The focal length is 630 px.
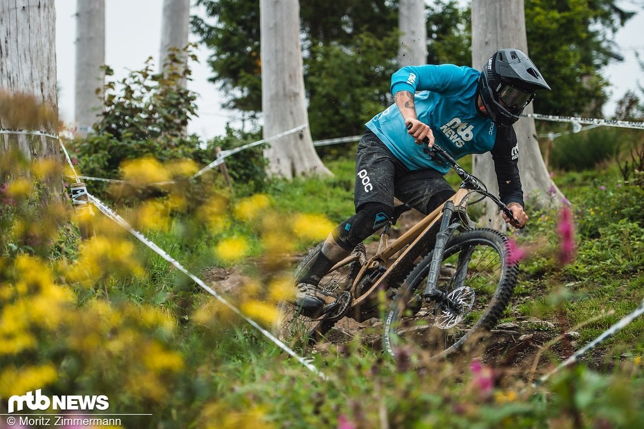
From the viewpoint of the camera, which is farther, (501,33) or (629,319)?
(501,33)

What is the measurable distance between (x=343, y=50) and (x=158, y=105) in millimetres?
13414

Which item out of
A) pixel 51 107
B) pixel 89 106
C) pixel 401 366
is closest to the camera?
pixel 401 366

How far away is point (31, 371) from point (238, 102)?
2022cm

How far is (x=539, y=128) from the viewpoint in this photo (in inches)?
575

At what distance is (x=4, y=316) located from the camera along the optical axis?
2668 millimetres

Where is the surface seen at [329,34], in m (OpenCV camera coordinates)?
(0.29, -6.77, 23.58)

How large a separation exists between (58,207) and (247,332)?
1.41 m

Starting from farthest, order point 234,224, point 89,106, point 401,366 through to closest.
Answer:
point 89,106
point 234,224
point 401,366

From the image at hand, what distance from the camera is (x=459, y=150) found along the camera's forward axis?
14.1 feet

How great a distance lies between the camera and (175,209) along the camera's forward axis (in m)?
6.77

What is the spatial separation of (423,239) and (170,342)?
1.86m

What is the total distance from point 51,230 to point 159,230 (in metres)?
2.08

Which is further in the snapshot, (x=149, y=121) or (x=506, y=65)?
(x=149, y=121)

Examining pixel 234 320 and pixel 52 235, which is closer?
pixel 234 320

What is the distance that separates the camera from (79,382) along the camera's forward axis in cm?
243

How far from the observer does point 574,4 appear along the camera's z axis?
642 inches

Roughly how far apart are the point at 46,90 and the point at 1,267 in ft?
6.95

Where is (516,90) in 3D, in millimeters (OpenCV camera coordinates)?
(1166, -741, 3758)

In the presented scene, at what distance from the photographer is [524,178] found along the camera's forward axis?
7.60 metres

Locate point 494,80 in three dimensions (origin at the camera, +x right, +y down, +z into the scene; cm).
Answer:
(105, -82, 382)

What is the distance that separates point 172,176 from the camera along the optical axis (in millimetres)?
5523

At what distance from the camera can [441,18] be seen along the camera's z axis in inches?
904
